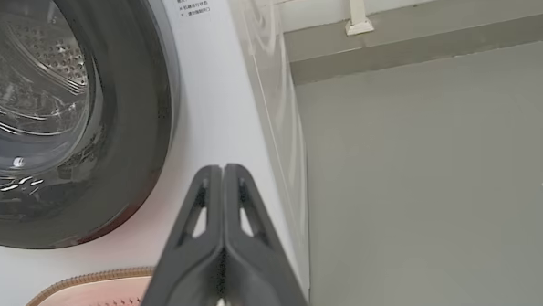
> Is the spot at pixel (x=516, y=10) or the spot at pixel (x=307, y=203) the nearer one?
the spot at pixel (x=307, y=203)
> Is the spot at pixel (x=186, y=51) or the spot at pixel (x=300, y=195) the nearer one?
the spot at pixel (x=186, y=51)
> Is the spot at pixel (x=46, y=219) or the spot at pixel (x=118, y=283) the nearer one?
the spot at pixel (x=46, y=219)
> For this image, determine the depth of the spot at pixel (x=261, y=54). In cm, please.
approximately 54.9 centimeters
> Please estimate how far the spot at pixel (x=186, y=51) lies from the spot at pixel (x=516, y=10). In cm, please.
approximately 115.6 centimeters
